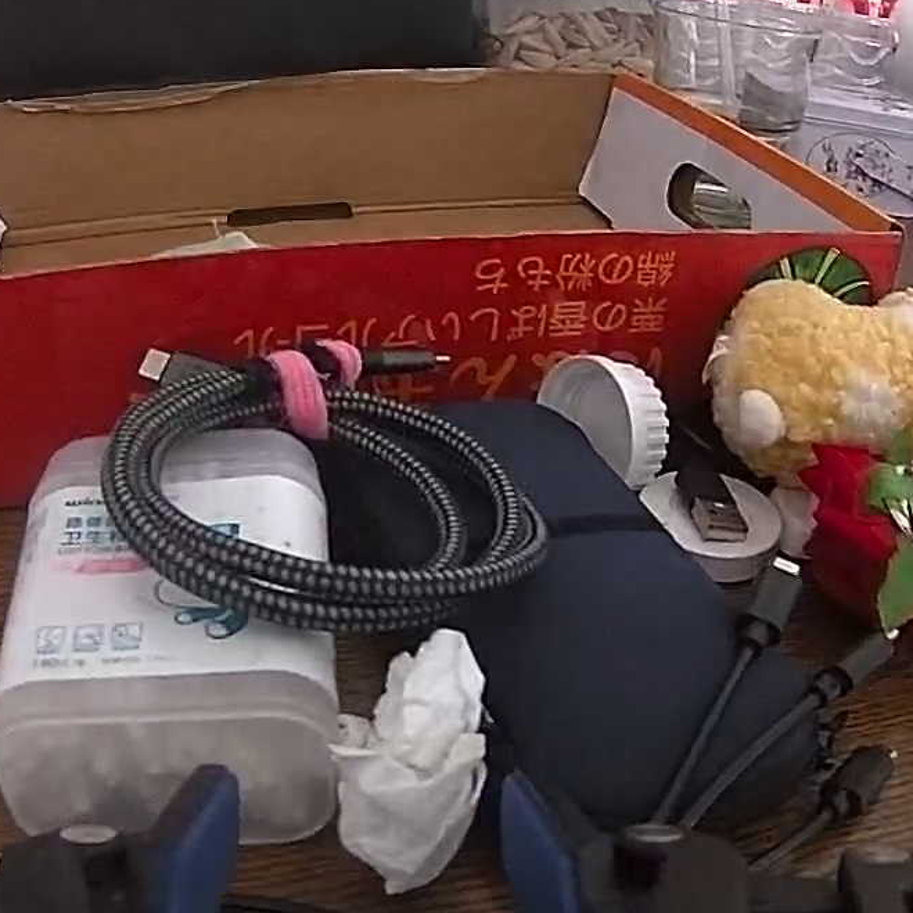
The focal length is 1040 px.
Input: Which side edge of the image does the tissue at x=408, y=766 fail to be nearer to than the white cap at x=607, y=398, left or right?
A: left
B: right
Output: B
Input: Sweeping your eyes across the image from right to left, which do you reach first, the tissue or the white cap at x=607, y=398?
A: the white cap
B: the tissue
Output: A
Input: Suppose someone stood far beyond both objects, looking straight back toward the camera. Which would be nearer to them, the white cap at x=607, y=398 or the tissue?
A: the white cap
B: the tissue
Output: A
